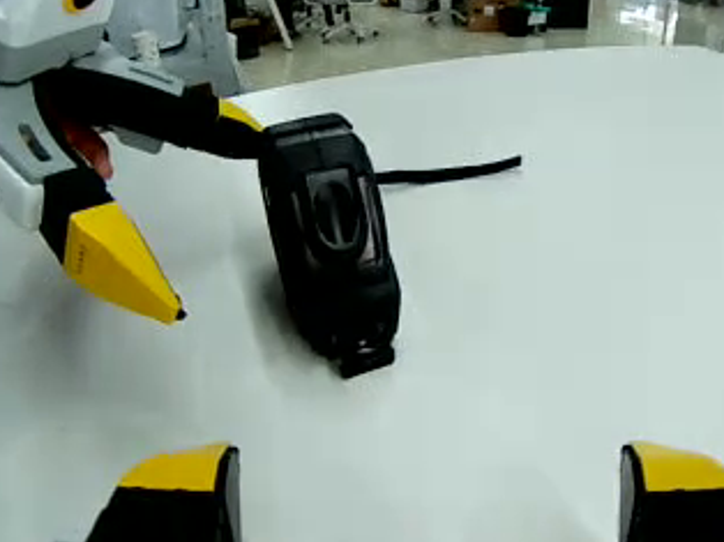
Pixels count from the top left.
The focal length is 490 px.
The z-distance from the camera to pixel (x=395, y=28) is 176 inches.
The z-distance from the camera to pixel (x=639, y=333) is 8 inches.
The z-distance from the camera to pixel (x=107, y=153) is 9 inches.
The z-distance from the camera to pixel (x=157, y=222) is 12 inches.
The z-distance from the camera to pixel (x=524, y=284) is 9 inches.
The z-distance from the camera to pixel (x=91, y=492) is 6 inches.
